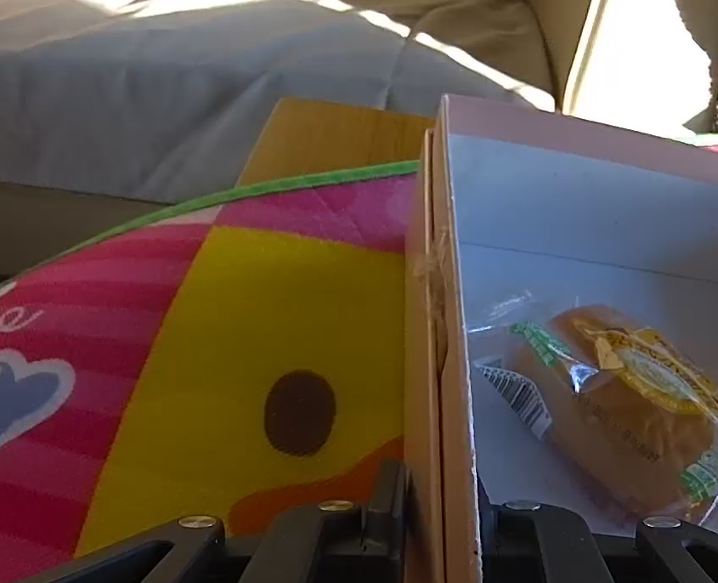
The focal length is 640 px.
Looking at the wrapped bun @ (634, 408) and the point at (680, 337), the camera sits closer to the wrapped bun @ (634, 408).
Looking at the point at (687, 54) and the point at (613, 363), what sits nearer the lens is the point at (613, 363).
The z-distance from the camera to the point at (505, 285) is 23 centimeters.
The point at (602, 272) is at a depth of 24 centimeters.
As far as I can tell, the point at (365, 544) is 9 centimeters from the camera.
From the viewpoint of this photo, the point at (161, 76) is 61 centimeters away.
The vector from the point at (680, 337) to the wrapped bun @ (634, 408) has a length of 7 centimeters.
